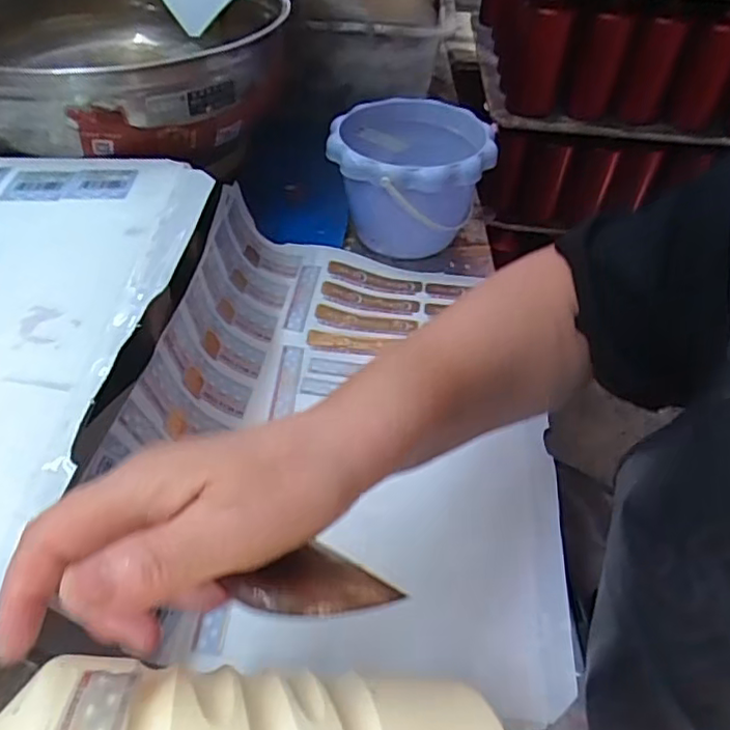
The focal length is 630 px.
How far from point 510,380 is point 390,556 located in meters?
0.150

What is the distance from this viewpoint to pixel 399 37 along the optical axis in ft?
2.503

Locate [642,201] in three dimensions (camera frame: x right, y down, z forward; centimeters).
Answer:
(54.3, -32.0, 124.3)

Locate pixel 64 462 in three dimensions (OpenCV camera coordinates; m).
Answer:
(-0.142, 0.046, 0.300)

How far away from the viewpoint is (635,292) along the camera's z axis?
347 millimetres

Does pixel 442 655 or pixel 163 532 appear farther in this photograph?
pixel 442 655

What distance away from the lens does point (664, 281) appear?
335 mm

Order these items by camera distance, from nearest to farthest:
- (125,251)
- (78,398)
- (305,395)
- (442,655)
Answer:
1. (78,398)
2. (442,655)
3. (125,251)
4. (305,395)

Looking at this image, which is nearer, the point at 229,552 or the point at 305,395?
the point at 229,552

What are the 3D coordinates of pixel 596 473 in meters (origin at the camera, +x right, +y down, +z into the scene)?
(0.208, 0.097, 0.569)

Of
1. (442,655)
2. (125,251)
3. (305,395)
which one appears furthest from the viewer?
(305,395)

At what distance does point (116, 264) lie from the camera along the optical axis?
0.406 meters

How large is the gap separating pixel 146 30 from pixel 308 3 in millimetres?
173

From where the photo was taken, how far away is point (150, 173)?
48.6 cm

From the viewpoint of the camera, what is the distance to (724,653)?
0.775ft

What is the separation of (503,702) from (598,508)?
0.748 ft

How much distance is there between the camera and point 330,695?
0.236m

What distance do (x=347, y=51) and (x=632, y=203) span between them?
2.360ft

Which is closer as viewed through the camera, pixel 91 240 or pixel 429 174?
pixel 91 240

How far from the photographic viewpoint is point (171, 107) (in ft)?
1.588

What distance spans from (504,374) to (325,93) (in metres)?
0.632

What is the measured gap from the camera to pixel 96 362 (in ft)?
1.142

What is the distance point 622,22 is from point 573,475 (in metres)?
0.842
